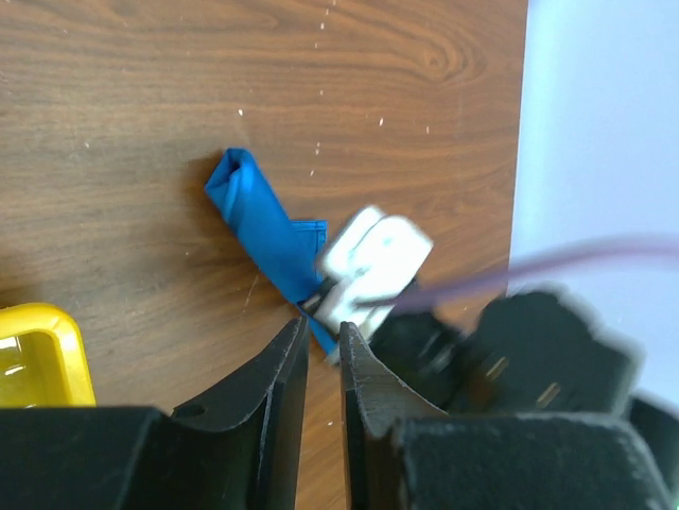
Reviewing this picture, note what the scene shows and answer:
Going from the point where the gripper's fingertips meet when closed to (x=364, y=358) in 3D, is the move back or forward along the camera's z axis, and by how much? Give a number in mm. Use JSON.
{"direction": "back", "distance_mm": 44}

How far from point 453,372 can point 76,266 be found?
0.240 meters

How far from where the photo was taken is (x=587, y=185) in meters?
0.663

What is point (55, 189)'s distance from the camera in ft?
0.792

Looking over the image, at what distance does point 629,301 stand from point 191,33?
70.9 centimetres

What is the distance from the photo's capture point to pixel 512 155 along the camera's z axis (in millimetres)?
673

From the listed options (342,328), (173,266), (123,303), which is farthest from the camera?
(173,266)

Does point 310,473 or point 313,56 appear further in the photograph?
point 310,473

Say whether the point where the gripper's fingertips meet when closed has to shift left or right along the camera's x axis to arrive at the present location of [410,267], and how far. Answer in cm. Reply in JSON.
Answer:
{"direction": "right", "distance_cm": 4.3}

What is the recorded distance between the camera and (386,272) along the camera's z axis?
0.719 ft

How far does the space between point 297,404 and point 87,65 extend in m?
0.247

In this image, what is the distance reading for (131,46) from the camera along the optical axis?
257 millimetres

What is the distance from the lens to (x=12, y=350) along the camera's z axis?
0.769ft

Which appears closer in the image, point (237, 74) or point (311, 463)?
point (237, 74)

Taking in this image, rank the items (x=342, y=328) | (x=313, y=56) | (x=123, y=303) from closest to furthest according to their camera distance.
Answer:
(x=342, y=328) < (x=123, y=303) < (x=313, y=56)

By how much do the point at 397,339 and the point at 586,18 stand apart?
0.635 m

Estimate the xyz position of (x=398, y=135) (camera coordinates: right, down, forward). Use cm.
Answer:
(5.7, -13.6, 45.6)

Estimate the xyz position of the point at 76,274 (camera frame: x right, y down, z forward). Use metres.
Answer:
(-0.169, 0.010, 0.257)

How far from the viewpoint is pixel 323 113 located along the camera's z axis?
1.232 ft

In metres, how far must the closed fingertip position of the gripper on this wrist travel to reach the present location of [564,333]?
0.108

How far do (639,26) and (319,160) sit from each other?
0.532m

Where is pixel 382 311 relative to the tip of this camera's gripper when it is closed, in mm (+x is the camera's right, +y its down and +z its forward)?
(28, 4, 75)

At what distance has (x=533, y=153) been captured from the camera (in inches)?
27.94

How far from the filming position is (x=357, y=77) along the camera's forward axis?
15.68 inches

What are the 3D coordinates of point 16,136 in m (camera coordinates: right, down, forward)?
(-0.182, -0.067, 0.225)

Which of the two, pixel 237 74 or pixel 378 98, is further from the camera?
pixel 378 98

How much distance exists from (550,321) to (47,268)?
0.912 feet
